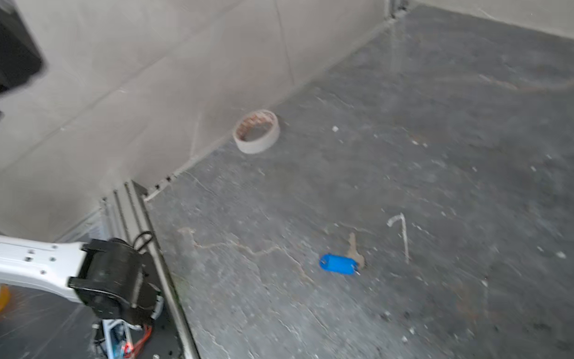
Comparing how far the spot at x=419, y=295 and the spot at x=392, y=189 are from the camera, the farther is the spot at x=392, y=189.
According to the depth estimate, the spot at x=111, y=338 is 427 mm from the camera.
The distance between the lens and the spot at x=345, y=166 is 547 mm.
